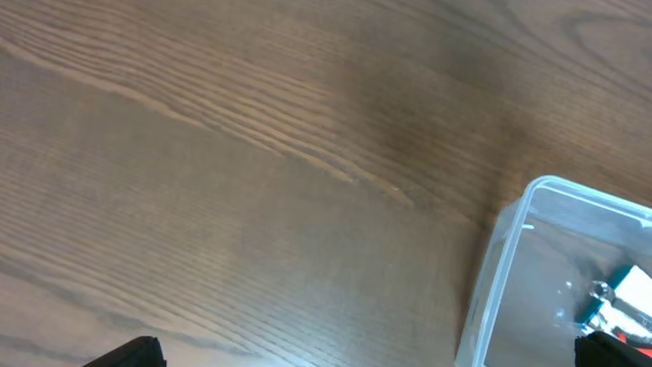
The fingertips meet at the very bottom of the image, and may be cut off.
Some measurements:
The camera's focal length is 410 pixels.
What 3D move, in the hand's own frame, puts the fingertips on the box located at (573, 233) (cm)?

Right: 18.7 cm, down: 12.4 cm, forward: 27.8 cm.

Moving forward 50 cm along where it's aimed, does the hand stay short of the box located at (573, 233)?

No.

